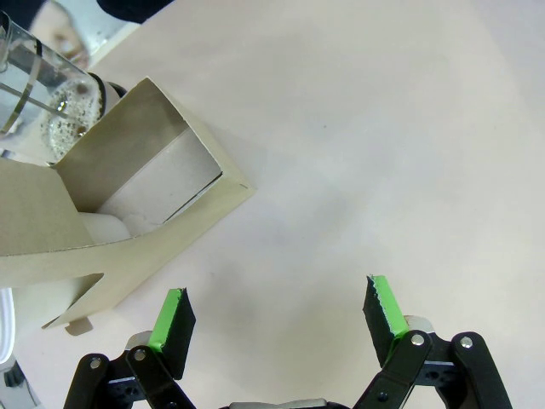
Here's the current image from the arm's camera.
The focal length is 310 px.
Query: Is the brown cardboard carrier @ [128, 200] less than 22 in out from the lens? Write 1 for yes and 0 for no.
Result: 1
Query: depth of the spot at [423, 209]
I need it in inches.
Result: approx. 8.9 in
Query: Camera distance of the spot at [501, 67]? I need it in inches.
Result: approx. 8.7 in
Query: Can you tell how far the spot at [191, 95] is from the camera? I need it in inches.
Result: approx. 10.3 in
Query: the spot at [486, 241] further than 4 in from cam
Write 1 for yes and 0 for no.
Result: 1
